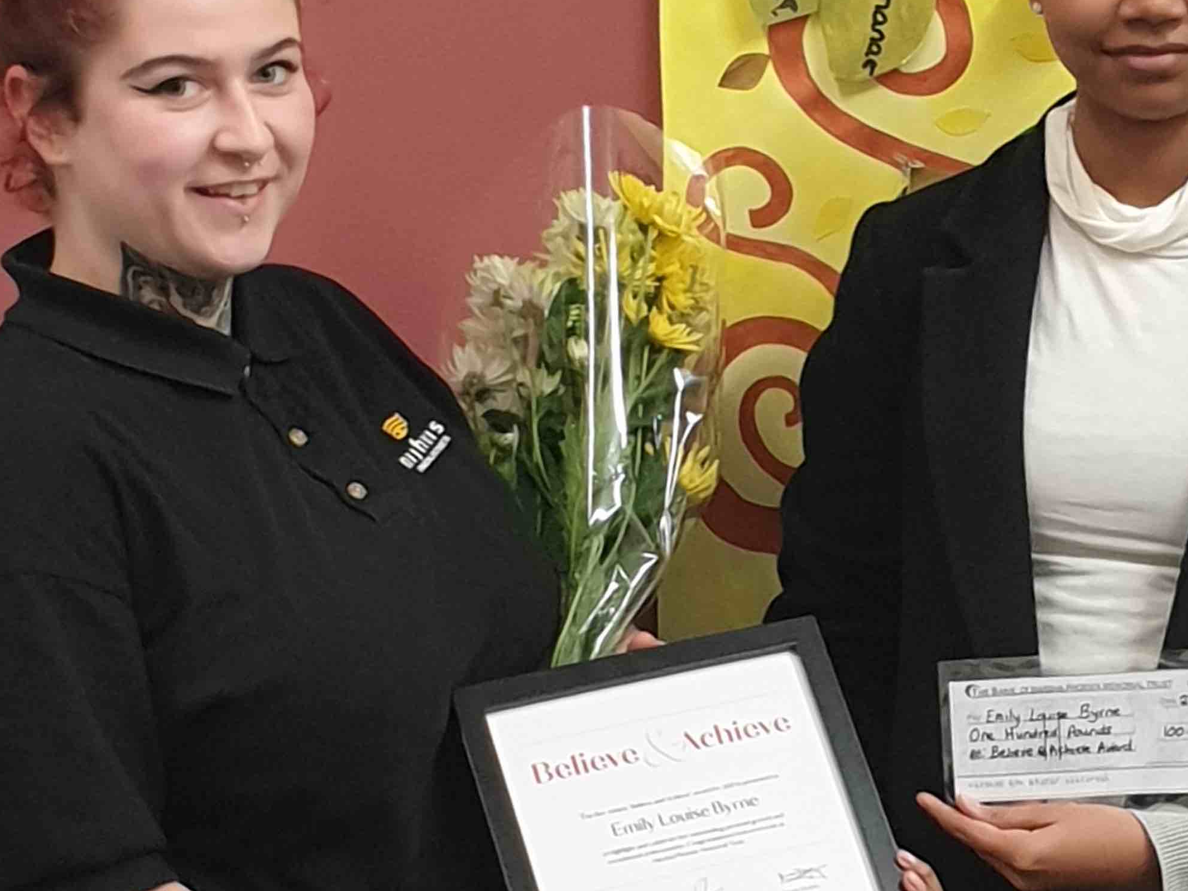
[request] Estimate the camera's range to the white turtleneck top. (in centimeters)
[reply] 225
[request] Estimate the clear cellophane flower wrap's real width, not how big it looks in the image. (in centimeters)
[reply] 18
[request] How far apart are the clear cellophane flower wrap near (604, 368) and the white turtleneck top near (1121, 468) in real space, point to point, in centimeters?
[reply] 37
